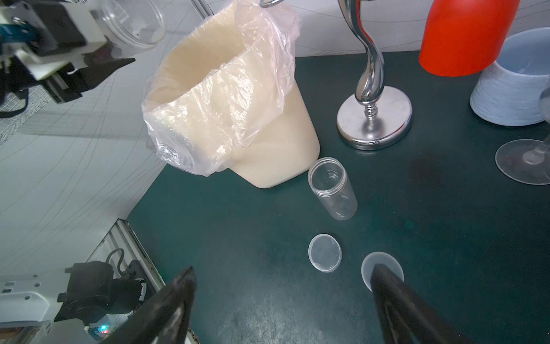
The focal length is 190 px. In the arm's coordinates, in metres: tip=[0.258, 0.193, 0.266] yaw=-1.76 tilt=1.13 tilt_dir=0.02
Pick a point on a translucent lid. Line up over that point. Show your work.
Translucent lid: at (325, 251)
Going straight down, the gripper lands at: (354, 303)
Error right in the picture ~ -0.031 m
Error up in the picture ~ 0.069 m
Picture right, in the arm's axes = (cos(yaw), sin(yaw)) = (cos(-1.76), sin(-1.76)) = (-0.188, -0.982)
Picture up, in the arm's axes = (-sin(yaw), cos(yaw)) = (0.982, -0.188)
Move = error right * picture right + error up * picture up = -0.031 * (-0.188, -0.982) + 0.069 * (0.982, -0.188) = (0.074, 0.017) m
New position = tip + move = (0.258, 0.193) + (0.074, 0.017) = (0.332, 0.210) m
Distance to move = sqrt(0.074**2 + 0.017**2) = 0.076 m
Lined up to begin with (within 0.02 m)? 0.076 >= 0.02, so no
